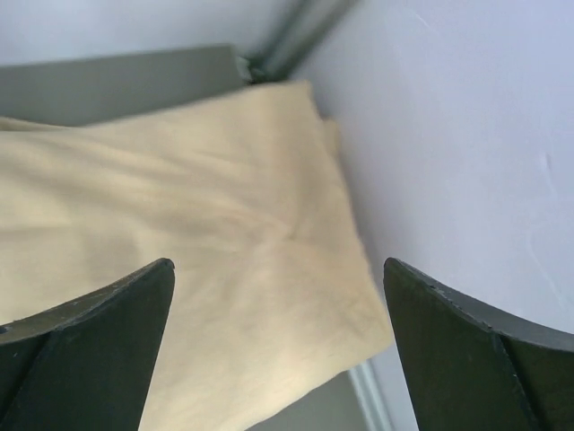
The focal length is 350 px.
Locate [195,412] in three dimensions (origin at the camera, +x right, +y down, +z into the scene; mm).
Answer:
(-52, 109, 196)

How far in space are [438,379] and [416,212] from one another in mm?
130

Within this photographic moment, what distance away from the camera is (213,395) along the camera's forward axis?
20.1 centimetres

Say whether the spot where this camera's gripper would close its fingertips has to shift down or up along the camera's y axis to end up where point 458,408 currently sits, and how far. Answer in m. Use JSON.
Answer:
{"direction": "down", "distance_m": 0.027}

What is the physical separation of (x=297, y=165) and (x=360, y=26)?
9.2 cm

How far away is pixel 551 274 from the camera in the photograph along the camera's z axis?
0.157 m

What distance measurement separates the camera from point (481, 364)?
77 mm

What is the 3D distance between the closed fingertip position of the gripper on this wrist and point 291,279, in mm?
86

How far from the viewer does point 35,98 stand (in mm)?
203

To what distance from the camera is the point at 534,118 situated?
14.3 cm

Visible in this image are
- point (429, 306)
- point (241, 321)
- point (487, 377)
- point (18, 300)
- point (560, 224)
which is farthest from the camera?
point (241, 321)

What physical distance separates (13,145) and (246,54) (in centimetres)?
16.9

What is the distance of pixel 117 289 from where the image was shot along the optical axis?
0.343 ft

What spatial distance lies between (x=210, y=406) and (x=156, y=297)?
0.352 ft

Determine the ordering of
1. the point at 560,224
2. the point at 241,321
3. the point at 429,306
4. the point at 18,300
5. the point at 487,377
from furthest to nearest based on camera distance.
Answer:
the point at 241,321 > the point at 18,300 > the point at 560,224 > the point at 429,306 > the point at 487,377

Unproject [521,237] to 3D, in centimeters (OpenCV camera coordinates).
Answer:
(11.0, 0.9, 16.4)

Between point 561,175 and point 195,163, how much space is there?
0.187m

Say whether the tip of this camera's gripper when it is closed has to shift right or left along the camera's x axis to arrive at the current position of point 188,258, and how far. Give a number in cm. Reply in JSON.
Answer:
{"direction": "left", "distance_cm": 5.5}

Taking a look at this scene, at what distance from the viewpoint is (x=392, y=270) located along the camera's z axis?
141 millimetres

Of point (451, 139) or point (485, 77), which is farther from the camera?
point (451, 139)

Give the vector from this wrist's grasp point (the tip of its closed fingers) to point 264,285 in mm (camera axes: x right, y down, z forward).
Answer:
(-11, 23, 76)

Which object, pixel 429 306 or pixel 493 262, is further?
pixel 493 262

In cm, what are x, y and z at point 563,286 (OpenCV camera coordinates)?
(12.3, 3.0, 15.5)

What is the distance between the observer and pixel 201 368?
20.0 centimetres

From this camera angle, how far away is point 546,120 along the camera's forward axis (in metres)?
0.140

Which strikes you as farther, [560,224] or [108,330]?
[560,224]

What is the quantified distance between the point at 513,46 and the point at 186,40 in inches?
7.77
